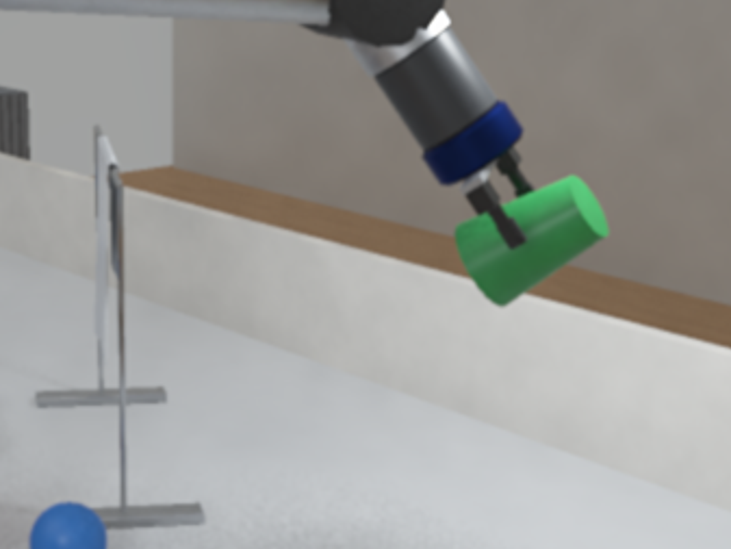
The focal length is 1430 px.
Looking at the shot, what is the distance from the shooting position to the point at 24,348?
1.919 metres

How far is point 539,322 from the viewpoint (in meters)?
1.642

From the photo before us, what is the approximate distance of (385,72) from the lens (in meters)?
1.158

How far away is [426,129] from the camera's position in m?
1.165

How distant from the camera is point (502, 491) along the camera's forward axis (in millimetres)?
1527

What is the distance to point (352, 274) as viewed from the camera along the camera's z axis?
1841 millimetres

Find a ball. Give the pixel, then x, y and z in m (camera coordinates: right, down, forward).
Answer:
(68, 541), at (-0.263, 0.237, 1.239)

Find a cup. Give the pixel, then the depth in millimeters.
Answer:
(547, 244), 1177 millimeters

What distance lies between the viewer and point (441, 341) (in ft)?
5.744
